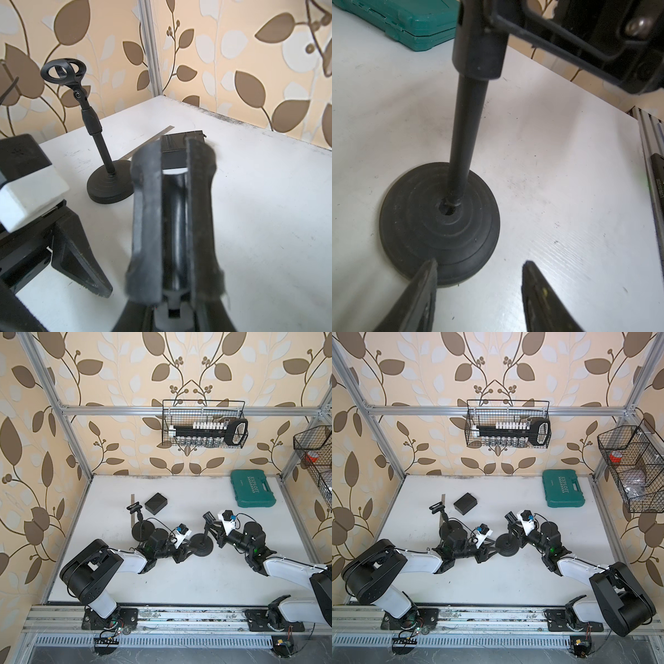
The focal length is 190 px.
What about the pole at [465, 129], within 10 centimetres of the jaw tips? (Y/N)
Y
